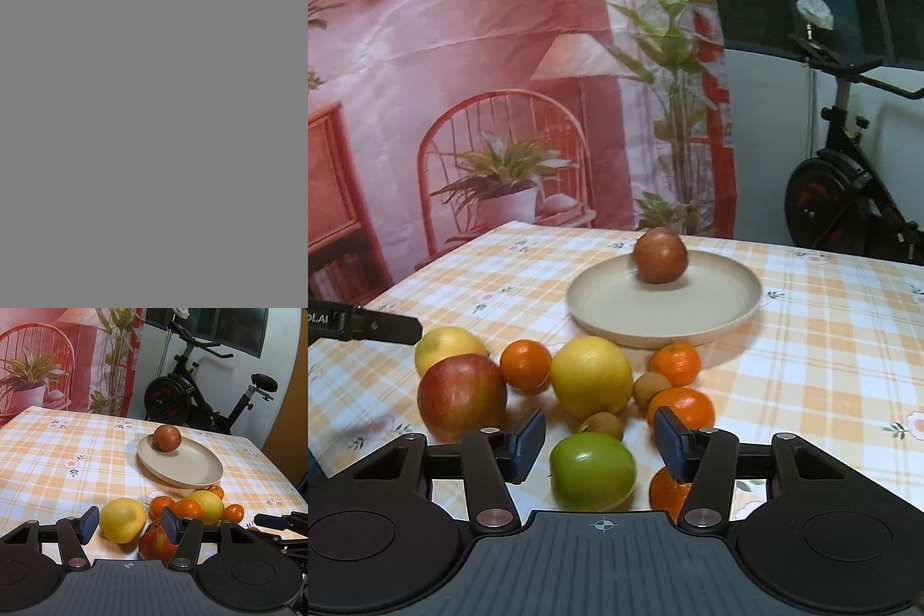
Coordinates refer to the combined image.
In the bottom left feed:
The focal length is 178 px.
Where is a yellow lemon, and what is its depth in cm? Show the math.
Location: (122, 520)
Edges: (107, 502), (136, 536)
Size in the image = √((136 − 107)² + (536 − 502)²) = 45 px
True size ≈ 5.2 cm
Distance from the camera = focal length × true size ÷ size in the image = 178 × 5.2 ÷ 45 = 20.6 cm
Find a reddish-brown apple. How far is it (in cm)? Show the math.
Location: (166, 438)
Edges: (152, 438), (181, 438)
Size in the image = 181 − 152 = 29 px
True size ≈ 6.7 cm
Distance from the camera = focal length × true size ÷ size in the image = 178 × 6.7 ÷ 29 = 41.1 cm
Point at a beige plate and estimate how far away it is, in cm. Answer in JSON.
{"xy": [180, 462], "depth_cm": 38.8}
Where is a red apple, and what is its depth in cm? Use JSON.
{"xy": [157, 541], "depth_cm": 17.5}
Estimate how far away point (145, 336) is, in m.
1.250
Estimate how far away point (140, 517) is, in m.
0.209
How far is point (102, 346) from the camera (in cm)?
70.2
